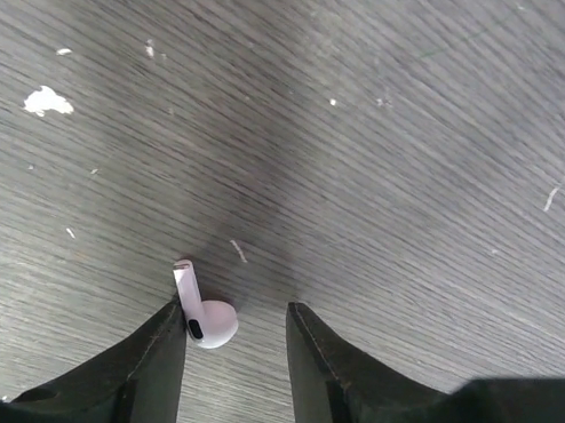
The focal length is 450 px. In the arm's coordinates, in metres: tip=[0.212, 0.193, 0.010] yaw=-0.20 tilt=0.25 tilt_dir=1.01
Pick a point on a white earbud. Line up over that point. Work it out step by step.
White earbud: pixel (211, 319)
Spot straight below the gripper: (235, 310)
Offset right in the picture ≈ -0.009 m
Offset up in the picture ≈ -0.001 m
Picture right, in the arm's axes = (cos(yaw), sin(yaw)) = (cos(-0.20), sin(-0.20)) = (0.980, -0.199)
Picture up, in the arm's axes = (-sin(yaw), cos(yaw)) = (0.199, 0.980)
Move = offset right · picture right + offset up · picture up = -0.009 · (0.980, -0.199) + (-0.001) · (0.199, 0.980) = (-0.009, 0.001) m
New position = tip + move = (0.212, 0.193) + (-0.009, 0.001) = (0.203, 0.194) m
Distance to move = √((-0.009)² + 0.001²) = 0.009 m
Lined up already (within 0.02 m)? 0.009 < 0.02, so yes
